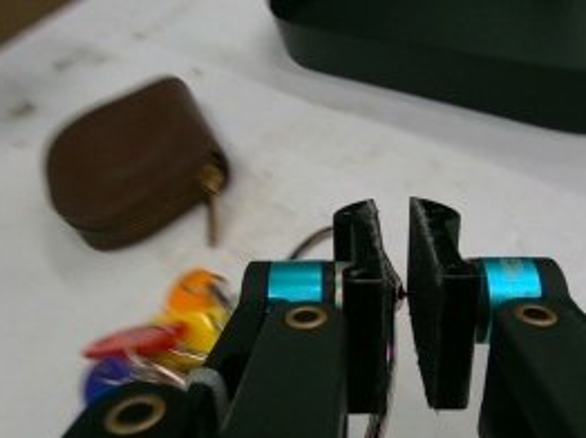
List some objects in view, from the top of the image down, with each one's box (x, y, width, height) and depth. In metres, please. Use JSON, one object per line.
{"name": "brown leather pouch", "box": [47, 78, 181, 172], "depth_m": 0.232}
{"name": "metal ring", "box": [514, 304, 45, 22], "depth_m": 0.079}
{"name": "metal ring", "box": [286, 306, 41, 22], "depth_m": 0.079}
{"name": "metal ring", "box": [105, 393, 61, 43], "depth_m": 0.059}

